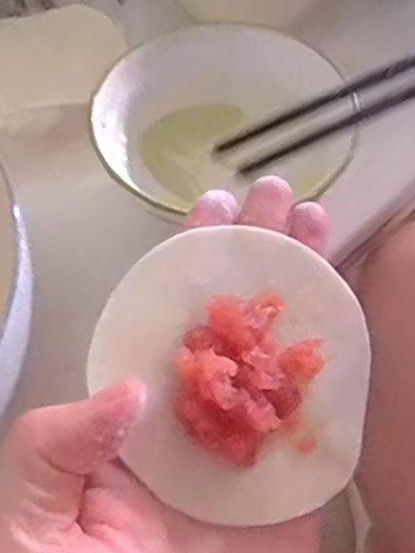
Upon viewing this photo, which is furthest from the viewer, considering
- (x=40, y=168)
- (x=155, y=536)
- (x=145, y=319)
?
(x=40, y=168)

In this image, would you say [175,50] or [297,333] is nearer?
[297,333]

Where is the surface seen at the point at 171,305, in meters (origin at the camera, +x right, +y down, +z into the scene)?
(-0.009, 0.008, 0.182)

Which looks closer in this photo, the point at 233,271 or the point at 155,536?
the point at 155,536

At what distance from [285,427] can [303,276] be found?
4.4 cm

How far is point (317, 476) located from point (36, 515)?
0.07 meters

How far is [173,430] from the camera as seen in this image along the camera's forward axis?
17.1 cm

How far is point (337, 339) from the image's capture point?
190mm

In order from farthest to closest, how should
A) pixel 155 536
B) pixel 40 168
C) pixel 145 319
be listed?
pixel 40 168, pixel 145 319, pixel 155 536

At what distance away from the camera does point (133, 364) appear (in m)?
0.18

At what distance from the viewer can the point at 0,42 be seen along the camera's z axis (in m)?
0.42

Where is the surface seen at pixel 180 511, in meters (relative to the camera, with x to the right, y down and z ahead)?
(-0.006, 0.059, 0.166)

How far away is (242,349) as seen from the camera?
0.565 feet

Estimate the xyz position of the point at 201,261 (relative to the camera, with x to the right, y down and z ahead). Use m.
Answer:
(-0.001, -0.004, 0.186)

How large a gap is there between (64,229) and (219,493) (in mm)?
165

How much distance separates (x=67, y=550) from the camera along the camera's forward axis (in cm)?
14.4

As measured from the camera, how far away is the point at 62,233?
29.9 centimetres

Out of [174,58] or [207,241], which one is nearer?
[207,241]

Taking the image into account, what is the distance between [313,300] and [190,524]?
0.229ft

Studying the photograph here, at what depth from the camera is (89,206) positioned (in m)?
0.30

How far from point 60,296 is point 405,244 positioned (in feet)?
0.61

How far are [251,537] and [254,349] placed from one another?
48 millimetres

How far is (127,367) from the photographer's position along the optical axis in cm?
17.5
